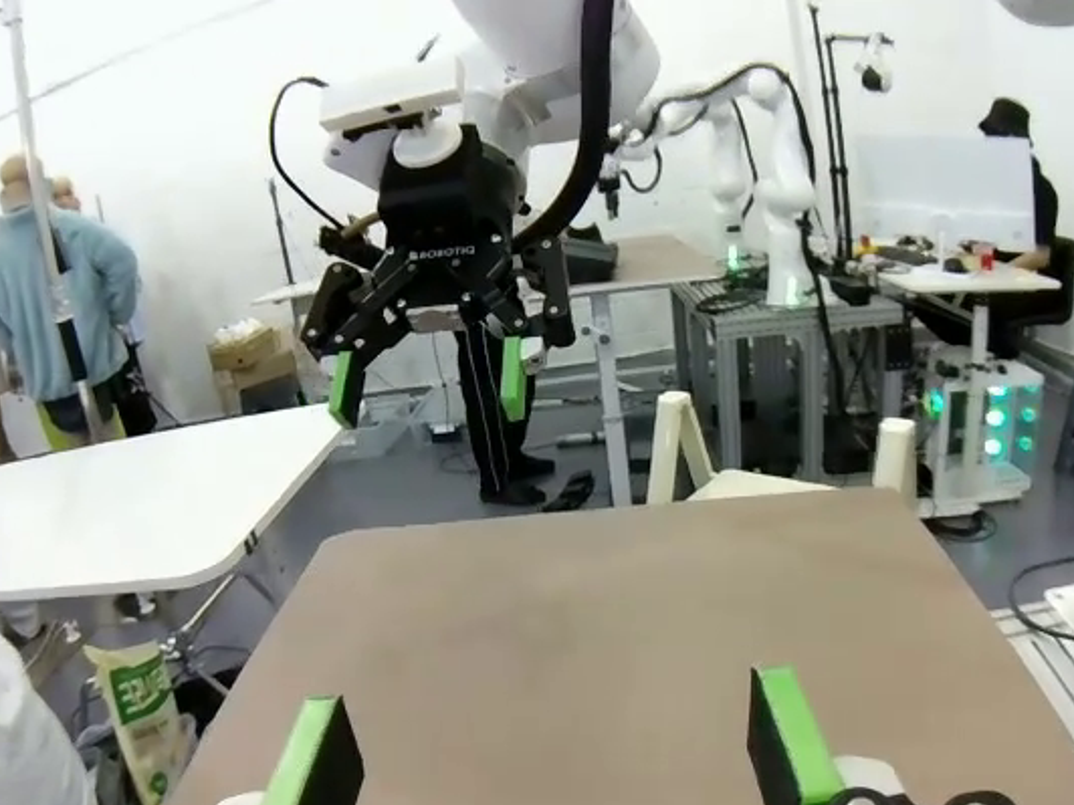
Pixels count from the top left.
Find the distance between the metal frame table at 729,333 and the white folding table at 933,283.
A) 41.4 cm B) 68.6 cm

B) 68.6 cm

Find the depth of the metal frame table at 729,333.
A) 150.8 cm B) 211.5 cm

B) 211.5 cm

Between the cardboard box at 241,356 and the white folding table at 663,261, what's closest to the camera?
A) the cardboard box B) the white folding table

B) the white folding table

